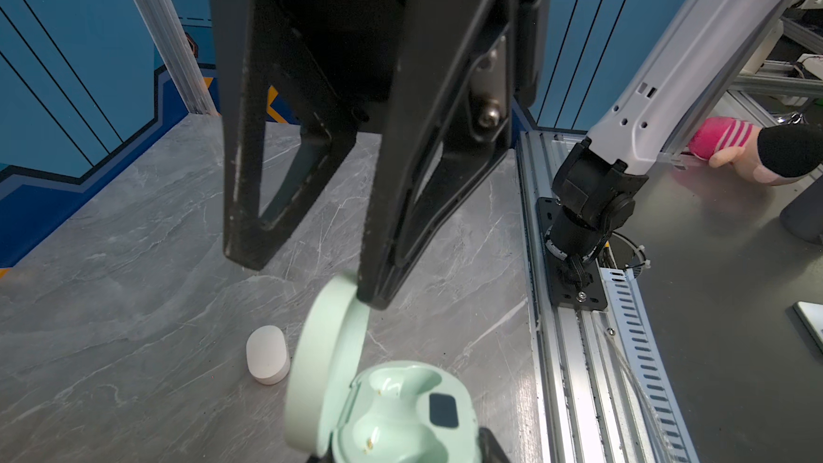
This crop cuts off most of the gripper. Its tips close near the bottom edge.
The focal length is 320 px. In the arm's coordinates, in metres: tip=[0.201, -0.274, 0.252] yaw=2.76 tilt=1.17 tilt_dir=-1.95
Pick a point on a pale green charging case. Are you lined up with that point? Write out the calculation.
Pale green charging case: pixel (407, 461)
Where the gripper would land if it went straight down: (404, 448)
Offset right in the image ≈ 0.001 m
Offset up in the image ≈ -0.006 m
Image right, in the arm's axes = (cos(yaw), sin(yaw)) = (cos(2.76), sin(2.76)) = (-0.928, 0.372)
Image up, in the arm's axes = (-sin(yaw), cos(yaw)) = (-0.372, -0.928)
Move = offset right * image right + offset up * image up = 0.001 * (-0.928, 0.372) + (-0.006) * (-0.372, -0.928) = (0.001, 0.006) m
Target = tip + move = (0.201, -0.274) + (0.001, 0.006) = (0.202, -0.268) m
Length of the move = sqrt(0.001^2 + 0.006^2) = 0.006 m
Lined up (within 0.02 m)? 0.006 < 0.02, so yes
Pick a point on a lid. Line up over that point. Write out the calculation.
Lid: pixel (331, 339)
Where the gripper would land if it went straight down: (404, 448)
Offset right in the image ≈ -0.017 m
Offset up in the image ≈ 0.015 m
Image right, in the arm's axes = (cos(yaw), sin(yaw)) = (cos(2.76), sin(2.76)) = (-0.928, 0.372)
Image up, in the arm's axes = (-sin(yaw), cos(yaw)) = (-0.372, -0.928)
Move = offset right * image right + offset up * image up = -0.017 * (-0.928, 0.372) + 0.015 * (-0.372, -0.928) = (0.010, -0.020) m
Target = tip + move = (0.201, -0.274) + (0.010, -0.020) = (0.211, -0.294) m
Length of the move = sqrt(0.010^2 + (-0.020)^2) = 0.022 m
Already lined up (within 0.02 m)? 0.022 >= 0.02, so no
